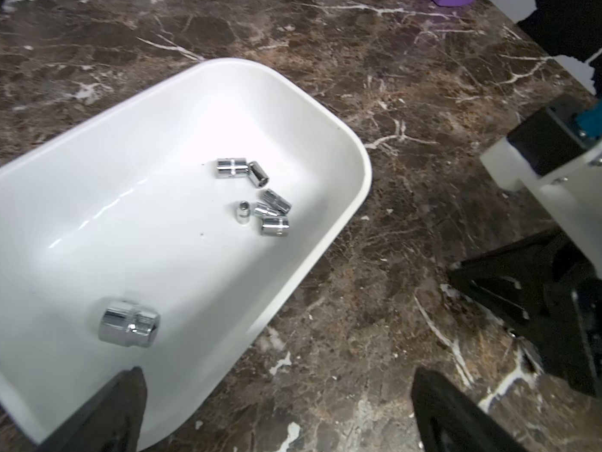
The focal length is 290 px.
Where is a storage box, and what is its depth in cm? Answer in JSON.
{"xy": [55, 219], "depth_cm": 19.9}
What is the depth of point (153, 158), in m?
0.240
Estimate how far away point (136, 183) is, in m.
0.237
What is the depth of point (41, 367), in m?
0.156
